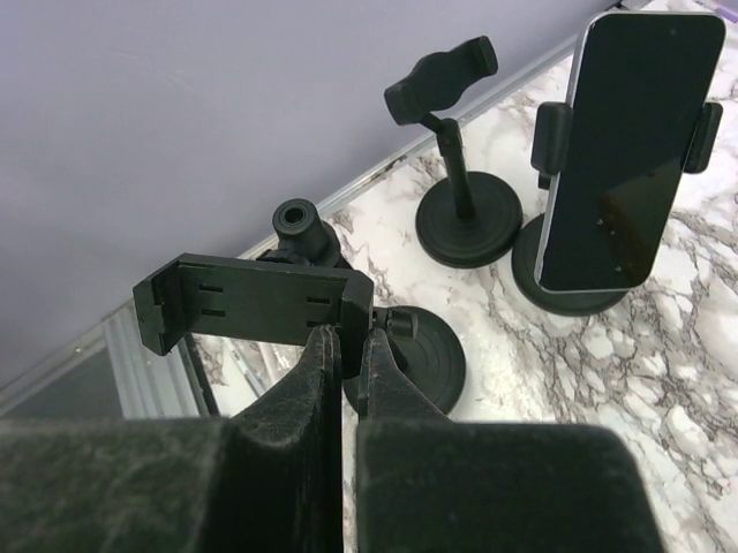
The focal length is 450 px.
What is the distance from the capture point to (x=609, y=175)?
23.8 centimetres

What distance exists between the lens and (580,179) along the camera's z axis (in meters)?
0.238

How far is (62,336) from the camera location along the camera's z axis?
576mm

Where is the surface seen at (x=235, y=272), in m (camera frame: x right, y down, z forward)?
(-0.044, -0.002, 0.146)

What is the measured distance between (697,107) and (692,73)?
18mm

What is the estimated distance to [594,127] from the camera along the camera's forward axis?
0.739 feet

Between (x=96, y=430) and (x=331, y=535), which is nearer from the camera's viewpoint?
(x=96, y=430)

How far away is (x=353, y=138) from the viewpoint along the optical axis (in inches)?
21.66

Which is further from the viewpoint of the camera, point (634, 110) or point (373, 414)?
point (634, 110)

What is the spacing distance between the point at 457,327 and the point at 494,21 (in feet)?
1.173

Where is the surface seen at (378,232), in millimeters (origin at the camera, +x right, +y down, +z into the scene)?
(7, -55, 519)

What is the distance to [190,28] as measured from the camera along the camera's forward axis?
373 millimetres

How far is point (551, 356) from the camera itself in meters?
0.411

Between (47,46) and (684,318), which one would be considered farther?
(684,318)

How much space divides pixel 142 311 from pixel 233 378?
1.266ft

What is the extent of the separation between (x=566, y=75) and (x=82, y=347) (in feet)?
2.274

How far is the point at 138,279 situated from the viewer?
0.563 meters

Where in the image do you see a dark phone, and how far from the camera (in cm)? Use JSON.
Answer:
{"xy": [623, 150], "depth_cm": 23.2}
